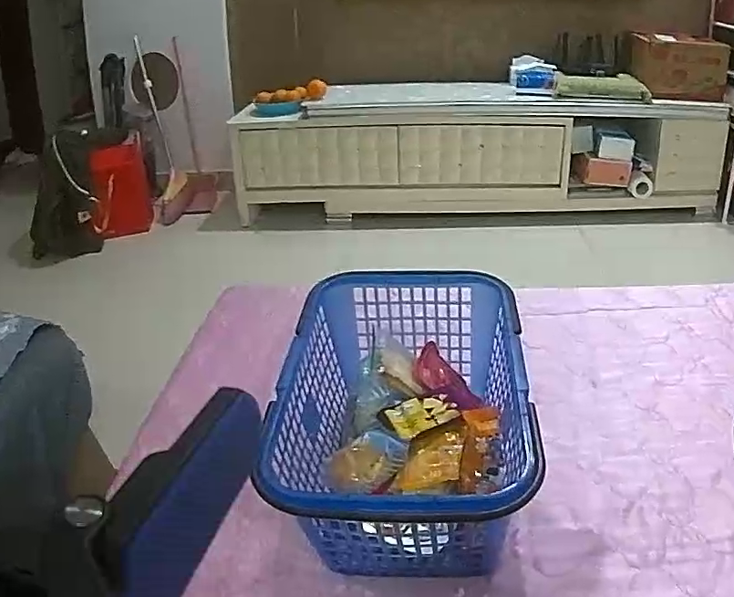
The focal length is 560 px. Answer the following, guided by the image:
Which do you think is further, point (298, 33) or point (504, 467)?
point (298, 33)

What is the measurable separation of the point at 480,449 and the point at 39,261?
77.64 inches

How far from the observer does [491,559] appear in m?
0.36

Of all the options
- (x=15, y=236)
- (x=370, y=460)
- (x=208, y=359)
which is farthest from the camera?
(x=15, y=236)

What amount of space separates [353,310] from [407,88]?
1.49 meters

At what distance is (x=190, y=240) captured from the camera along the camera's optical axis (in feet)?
6.13

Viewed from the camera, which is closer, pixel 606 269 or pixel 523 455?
pixel 523 455

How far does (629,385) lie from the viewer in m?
0.52

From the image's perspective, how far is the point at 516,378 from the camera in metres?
0.37

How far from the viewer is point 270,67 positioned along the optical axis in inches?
78.03

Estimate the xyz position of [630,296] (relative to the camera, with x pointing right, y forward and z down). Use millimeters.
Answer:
(333, 657, 2)

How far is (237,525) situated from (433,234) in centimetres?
142.1

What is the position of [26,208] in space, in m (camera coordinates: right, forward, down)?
(-1.637, 2.270, -0.348)

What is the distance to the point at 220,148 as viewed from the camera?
214.2 cm

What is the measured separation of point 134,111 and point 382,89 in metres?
0.98

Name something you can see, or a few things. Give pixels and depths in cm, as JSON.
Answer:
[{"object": "bench", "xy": [714, 435], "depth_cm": 44.3}]

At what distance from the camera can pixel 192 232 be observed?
1.92m

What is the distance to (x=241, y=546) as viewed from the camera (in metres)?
0.41
